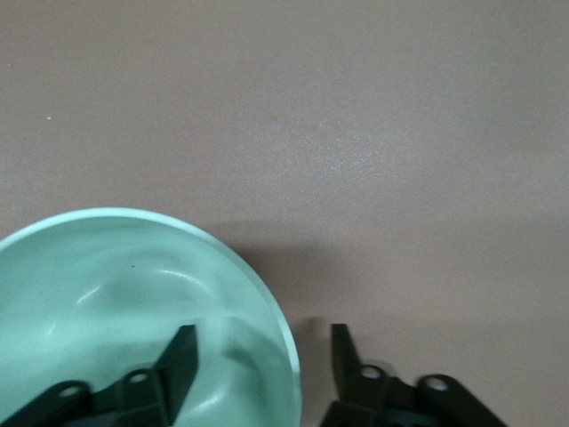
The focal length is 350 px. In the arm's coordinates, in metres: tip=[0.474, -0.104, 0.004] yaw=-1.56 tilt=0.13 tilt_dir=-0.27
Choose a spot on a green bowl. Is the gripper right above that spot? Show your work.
Green bowl: pixel (101, 284)
Where the gripper would land: (264, 340)
Error right in the image: about -0.074 m
Error up in the image: about 0.029 m
Image right, in the arm's axes = (cos(yaw), sin(yaw)) = (cos(-1.56), sin(-1.56)) = (0.011, -1.000)
Image up, in the arm's axes = (-sin(yaw), cos(yaw)) = (1.000, 0.011)
Move = error right * image right + error up * image up = -0.074 * (0.011, -1.000) + 0.029 * (1.000, 0.011) = (0.028, 0.074) m
Target = tip + move = (0.474, -0.104) + (0.028, 0.074) = (0.502, -0.030) m
Length of the move = sqrt(0.028^2 + 0.074^2) = 0.079 m
Lined up (within 0.02 m)? 0.079 >= 0.02, so no
